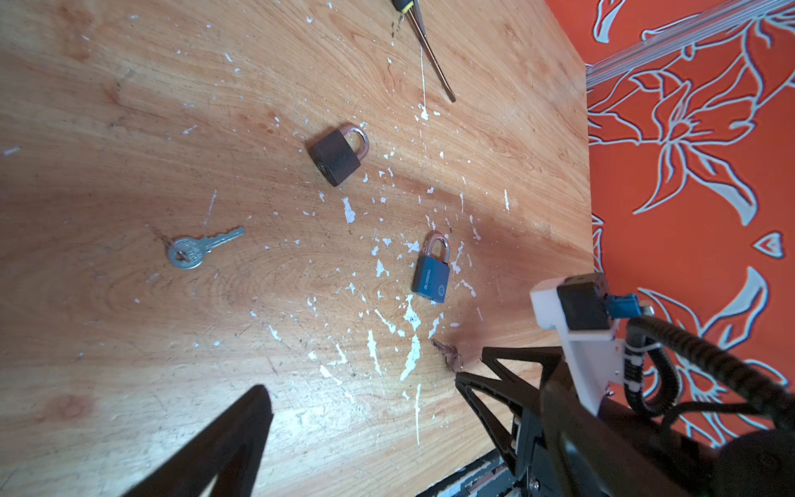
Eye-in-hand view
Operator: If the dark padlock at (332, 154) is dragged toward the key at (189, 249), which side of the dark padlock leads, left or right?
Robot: Left.
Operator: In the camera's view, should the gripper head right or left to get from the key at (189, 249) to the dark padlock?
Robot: Right.
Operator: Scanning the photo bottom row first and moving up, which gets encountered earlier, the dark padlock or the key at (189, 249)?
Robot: The key.
